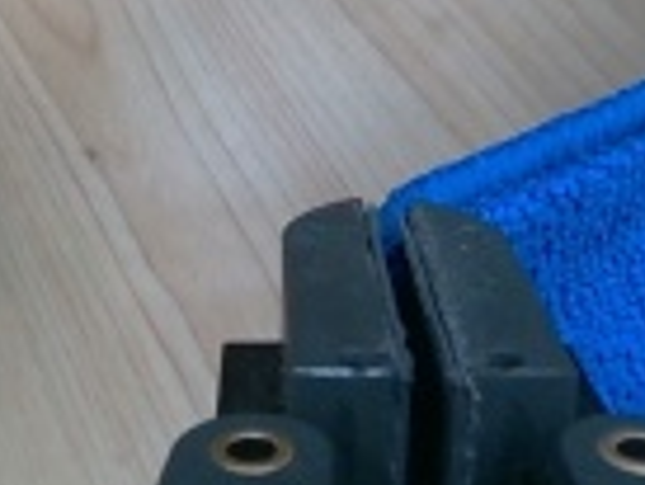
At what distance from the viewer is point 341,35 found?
0.738 feet

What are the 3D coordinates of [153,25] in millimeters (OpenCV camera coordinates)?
(-38, -48, 226)

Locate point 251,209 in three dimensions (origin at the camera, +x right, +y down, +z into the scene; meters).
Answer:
(-0.014, -0.006, 0.198)

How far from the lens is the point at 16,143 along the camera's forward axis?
20.7 cm

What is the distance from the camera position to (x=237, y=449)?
0.237 ft

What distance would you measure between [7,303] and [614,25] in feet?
0.47

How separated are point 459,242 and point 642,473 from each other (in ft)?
0.11

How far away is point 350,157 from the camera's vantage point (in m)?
0.21

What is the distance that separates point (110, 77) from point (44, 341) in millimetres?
63

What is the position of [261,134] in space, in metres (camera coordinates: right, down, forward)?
(-0.013, -0.022, 0.209)

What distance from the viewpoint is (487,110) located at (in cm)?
21.4

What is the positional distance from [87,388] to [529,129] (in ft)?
0.33

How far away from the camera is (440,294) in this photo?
9.0 cm

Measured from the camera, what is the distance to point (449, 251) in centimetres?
9.6

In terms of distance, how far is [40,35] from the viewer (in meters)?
0.22

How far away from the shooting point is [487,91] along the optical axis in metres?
0.22

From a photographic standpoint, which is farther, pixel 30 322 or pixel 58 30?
pixel 58 30

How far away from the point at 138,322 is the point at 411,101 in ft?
0.24
